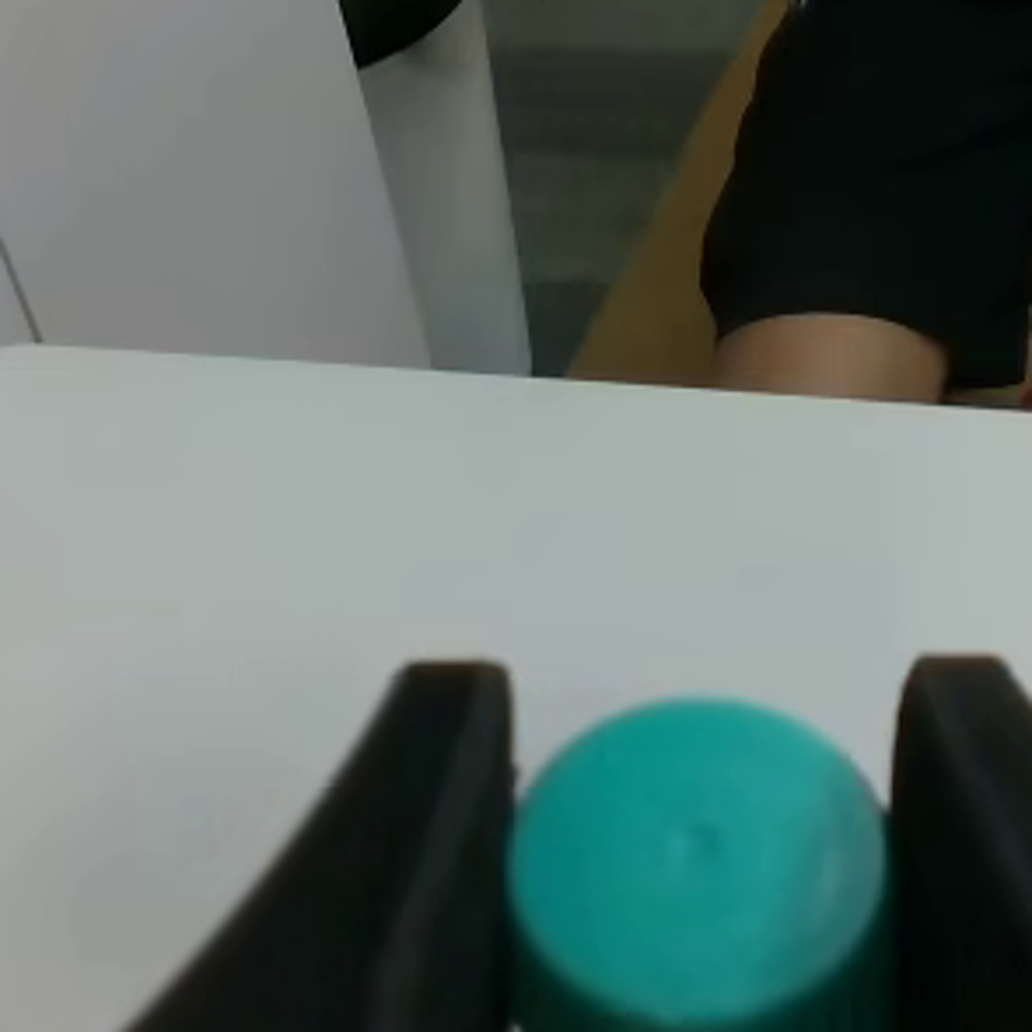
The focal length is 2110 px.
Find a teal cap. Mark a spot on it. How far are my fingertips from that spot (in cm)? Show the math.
Where the fingertips would meet: pixel (708, 811), depth ≈ 12.4 cm
Teal cap: pixel (697, 897), depth ≈ 10.9 cm
Ahead = object depth − fingertip depth = 10.9 − 12.4 = -1.5 cm
Right of the fingertips ≈ -0.1 cm
Down from the fingertips ≈ 0.1 cm
Distance = √(ahead² + right² + down²) = √((-1.5)² + (-0.1)² + 0.1²) = 1.5 cm
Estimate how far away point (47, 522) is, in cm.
72.8
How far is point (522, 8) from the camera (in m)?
2.451
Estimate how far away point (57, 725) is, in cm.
64.5
